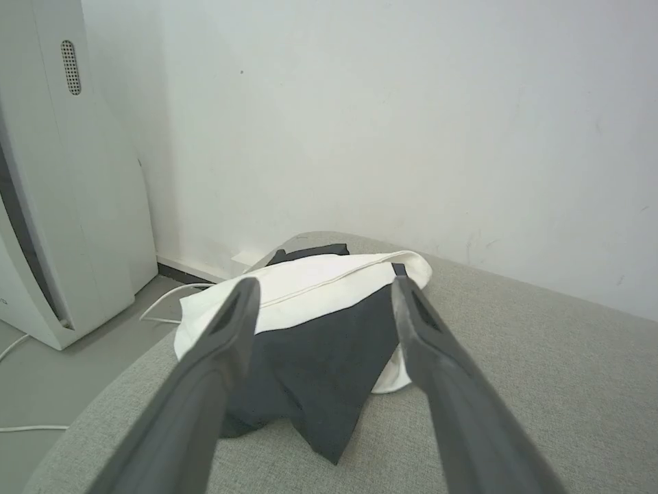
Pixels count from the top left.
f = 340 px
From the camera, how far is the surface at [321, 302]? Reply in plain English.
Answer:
The camera's distance to the surface at [321, 302] comes out to 31.1 centimetres.
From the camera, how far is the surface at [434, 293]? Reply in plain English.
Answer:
The camera's distance to the surface at [434, 293] comes out to 40.8 centimetres.
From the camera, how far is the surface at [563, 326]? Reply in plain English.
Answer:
The camera's distance to the surface at [563, 326] comes out to 37.2 centimetres.
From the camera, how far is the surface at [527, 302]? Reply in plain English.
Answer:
The camera's distance to the surface at [527, 302] comes out to 41.2 centimetres.
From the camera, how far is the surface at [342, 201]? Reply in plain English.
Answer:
The camera's distance to the surface at [342, 201] comes out to 72.2 centimetres.
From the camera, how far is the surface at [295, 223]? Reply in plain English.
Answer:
The camera's distance to the surface at [295, 223] comes out to 79.1 centimetres.
